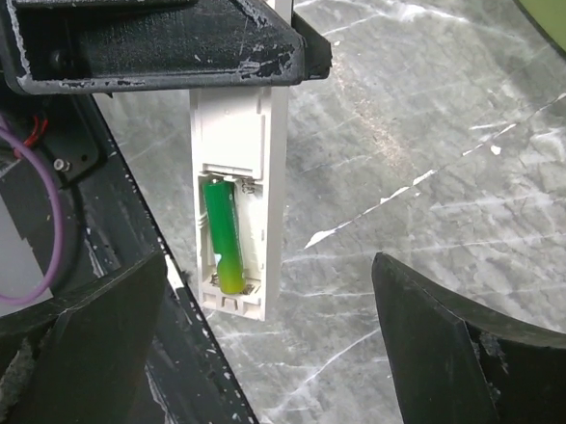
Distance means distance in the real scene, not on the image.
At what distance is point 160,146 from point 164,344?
0.168m

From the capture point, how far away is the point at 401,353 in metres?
0.112

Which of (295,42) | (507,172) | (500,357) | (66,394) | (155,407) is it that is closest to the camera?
(500,357)

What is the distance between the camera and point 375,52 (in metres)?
0.290

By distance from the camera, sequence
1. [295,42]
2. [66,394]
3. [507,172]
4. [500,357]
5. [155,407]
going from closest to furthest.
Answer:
[500,357], [66,394], [295,42], [507,172], [155,407]

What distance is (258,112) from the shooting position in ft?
0.394

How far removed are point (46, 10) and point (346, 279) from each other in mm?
239

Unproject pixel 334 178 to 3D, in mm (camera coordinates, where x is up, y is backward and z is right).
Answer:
(25, -292, 39)

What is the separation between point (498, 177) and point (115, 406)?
26.7 centimetres

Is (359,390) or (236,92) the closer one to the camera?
(236,92)

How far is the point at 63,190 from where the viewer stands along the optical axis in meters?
0.343

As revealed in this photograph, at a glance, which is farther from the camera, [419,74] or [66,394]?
[419,74]

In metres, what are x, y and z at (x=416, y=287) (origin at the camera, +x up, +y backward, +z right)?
(-0.021, -0.104, 0.037)

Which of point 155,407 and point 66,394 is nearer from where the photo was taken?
point 66,394

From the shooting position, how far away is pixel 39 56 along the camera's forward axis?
109 millimetres

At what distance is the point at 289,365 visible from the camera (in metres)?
0.292

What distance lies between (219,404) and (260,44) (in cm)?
28.4

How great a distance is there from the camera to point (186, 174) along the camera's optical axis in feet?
1.051

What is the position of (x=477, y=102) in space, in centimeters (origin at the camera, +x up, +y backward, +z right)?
(7.9, -27.2, 14.0)

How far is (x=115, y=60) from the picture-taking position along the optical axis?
0.116 metres

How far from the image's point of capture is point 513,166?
0.264 meters

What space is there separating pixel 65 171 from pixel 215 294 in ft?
0.851

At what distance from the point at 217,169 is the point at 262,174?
17mm
